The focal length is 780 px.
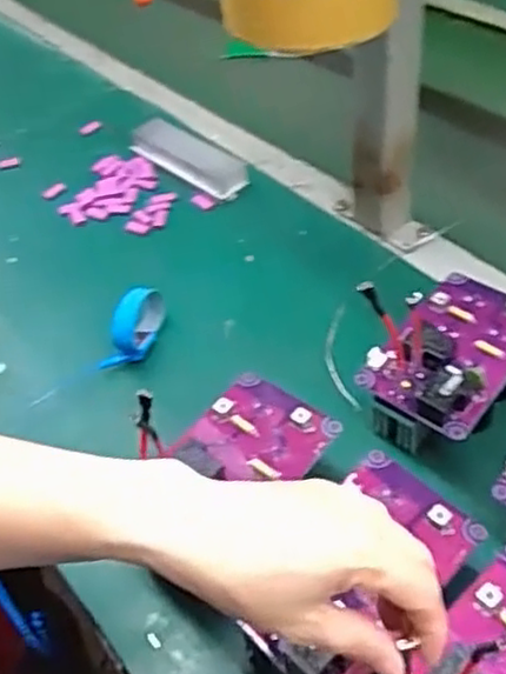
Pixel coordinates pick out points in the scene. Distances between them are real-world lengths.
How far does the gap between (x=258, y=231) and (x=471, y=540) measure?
37.3 cm

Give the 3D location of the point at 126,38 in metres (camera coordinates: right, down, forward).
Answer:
(-0.213, -0.503, 1.246)

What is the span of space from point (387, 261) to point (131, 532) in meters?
0.460

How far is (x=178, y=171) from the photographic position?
81.5 cm

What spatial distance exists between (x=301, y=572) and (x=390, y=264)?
1.463 ft

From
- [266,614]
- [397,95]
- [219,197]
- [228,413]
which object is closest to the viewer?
[266,614]

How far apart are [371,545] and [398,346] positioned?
0.871ft

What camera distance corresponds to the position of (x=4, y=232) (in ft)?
2.561

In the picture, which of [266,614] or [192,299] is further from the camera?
[192,299]

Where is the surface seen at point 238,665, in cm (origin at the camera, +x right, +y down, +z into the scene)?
(-1.0, 19.2, 49.1)

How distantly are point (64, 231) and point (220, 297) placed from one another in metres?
0.198

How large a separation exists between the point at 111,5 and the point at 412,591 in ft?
3.766

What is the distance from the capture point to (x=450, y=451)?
0.585 m

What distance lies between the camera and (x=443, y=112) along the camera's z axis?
2.824 ft

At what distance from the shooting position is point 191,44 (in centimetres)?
124.2

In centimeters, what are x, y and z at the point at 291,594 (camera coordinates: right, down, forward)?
(1.4, 9.5, 30.9)

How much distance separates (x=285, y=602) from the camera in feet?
1.016

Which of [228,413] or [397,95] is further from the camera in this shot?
[397,95]

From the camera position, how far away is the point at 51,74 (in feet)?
3.318

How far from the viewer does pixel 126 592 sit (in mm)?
513

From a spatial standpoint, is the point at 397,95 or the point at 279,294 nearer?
the point at 397,95

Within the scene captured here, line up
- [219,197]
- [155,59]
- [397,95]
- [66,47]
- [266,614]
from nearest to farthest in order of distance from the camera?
[266,614]
[397,95]
[219,197]
[66,47]
[155,59]

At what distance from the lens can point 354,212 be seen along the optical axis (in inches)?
29.66
